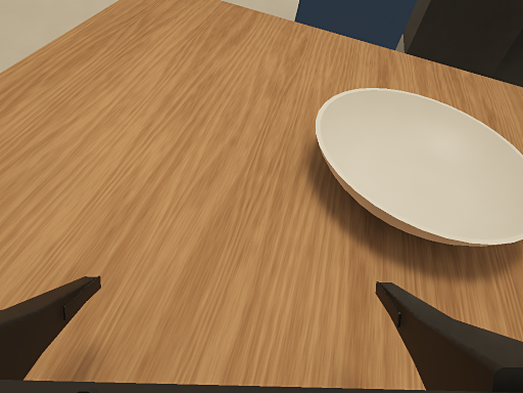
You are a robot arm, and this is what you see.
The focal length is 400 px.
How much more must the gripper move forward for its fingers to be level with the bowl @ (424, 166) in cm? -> 16.2cm.
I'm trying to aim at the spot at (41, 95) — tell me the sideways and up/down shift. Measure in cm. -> Left: 14.2cm, then up: 7.3cm.
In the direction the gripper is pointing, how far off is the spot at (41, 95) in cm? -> 14.6cm.
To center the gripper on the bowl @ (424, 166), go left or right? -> Right.
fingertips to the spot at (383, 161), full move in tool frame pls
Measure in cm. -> Right: 9.0cm, then up: 2.9cm, then forward: 15.7cm.
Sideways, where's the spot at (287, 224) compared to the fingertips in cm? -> Right: 2.1cm.
